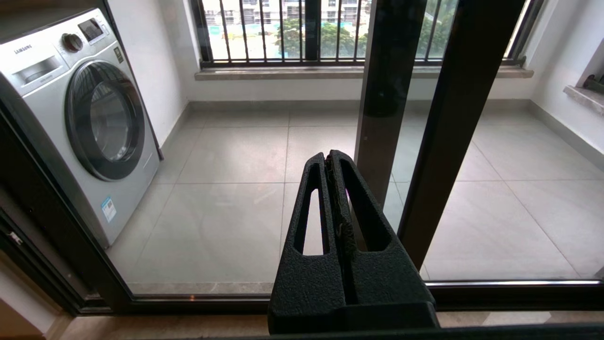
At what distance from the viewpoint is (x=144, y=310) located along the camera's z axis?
1.06 metres

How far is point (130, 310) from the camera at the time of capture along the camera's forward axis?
3.503 ft

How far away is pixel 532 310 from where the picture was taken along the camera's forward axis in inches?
42.87

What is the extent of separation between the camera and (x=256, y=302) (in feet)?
3.42

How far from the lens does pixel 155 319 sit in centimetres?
105.6

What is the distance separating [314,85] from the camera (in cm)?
224.4

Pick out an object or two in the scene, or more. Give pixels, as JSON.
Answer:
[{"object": "silver washing machine", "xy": [90, 113]}]

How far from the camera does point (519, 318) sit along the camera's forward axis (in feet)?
3.51

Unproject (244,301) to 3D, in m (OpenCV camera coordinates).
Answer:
(-0.196, 0.446, 1.040)

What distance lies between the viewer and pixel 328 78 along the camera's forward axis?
222.2cm
